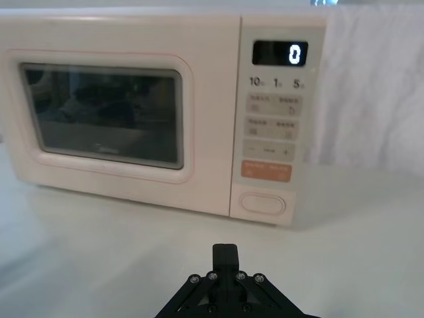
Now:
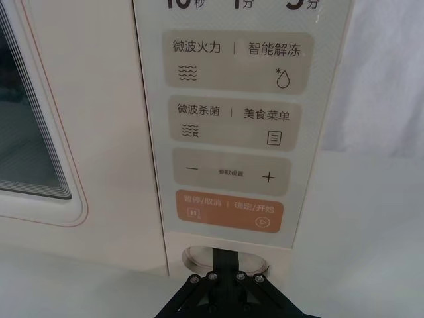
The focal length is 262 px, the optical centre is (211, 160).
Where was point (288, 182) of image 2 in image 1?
[294, 155]
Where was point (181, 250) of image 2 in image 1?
[239, 195]
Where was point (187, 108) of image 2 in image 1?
[253, 121]
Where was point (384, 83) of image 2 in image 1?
[361, 118]
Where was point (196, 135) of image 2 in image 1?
[255, 133]
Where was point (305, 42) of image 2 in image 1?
[300, 98]
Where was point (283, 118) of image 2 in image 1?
[292, 126]
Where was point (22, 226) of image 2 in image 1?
[148, 186]
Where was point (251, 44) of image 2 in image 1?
[280, 98]
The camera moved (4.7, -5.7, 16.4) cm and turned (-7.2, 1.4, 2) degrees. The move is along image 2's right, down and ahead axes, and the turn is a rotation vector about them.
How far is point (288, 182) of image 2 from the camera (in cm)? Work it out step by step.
Same point in image 1: (294, 155)
Lens distortion: small
Corrected for the turn = (294, 155) rotated by (7.2, -1.4, -2) degrees = (287, 119)
Disparity in y = 119 - 182 = -63 px
Pixels from centre = 119 - 160 = -41 px
Depth = (focal length * move down - pixels from centre * move ahead) / disparity = (262 * (-5.7) - (-41) * 16.4) / (-63) = (-1493.4 - (-672.4)) / (-63) = -821 / (-63) = 13.0 cm
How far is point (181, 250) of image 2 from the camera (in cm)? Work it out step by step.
Same point in image 1: (239, 195)
Lens distortion: small
Corrected for the turn = (239, 195) rotated by (7.2, -1.4, -2) degrees = (233, 161)
Disparity in y = 161 - 250 = -89 px
Pixels from centre = 161 - 160 = 1 px
Depth = (focal length * move down - pixels from centre * move ahead) / disparity = (262 * (-5.7) - 1 * 16.4) / (-89) = (-1493.4 - 16.4) / (-89) = -1509.8 / (-89) = 17.0 cm
